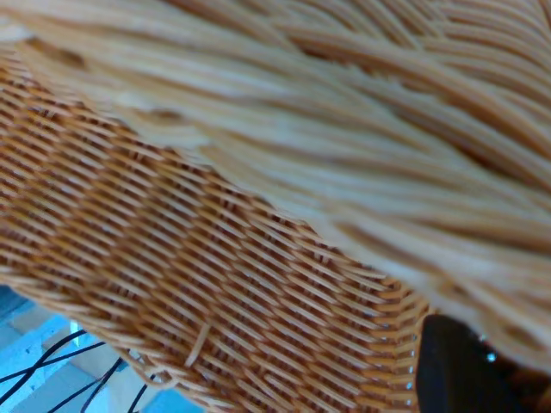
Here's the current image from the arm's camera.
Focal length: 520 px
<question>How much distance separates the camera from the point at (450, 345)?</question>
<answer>The image puts the point at (450, 345) at a depth of 0.110 m.</answer>
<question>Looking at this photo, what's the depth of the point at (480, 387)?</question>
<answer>The z-distance from the camera to the point at (480, 387) is 0.095 m.</answer>
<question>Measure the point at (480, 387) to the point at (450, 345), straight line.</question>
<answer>The actual distance between the point at (480, 387) and the point at (450, 345) is close to 0.015 m.</answer>
